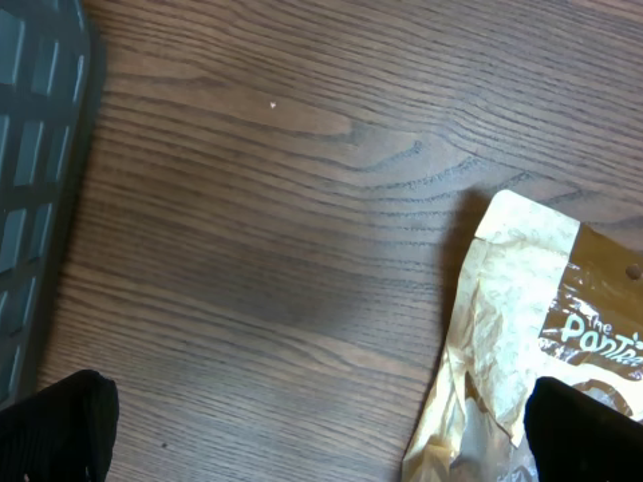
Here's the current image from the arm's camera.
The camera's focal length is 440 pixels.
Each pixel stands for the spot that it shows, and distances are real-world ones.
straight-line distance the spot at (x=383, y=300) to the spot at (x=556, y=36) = 17.0cm.
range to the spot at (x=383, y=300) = 25.2cm.
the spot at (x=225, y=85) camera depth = 23.5cm.
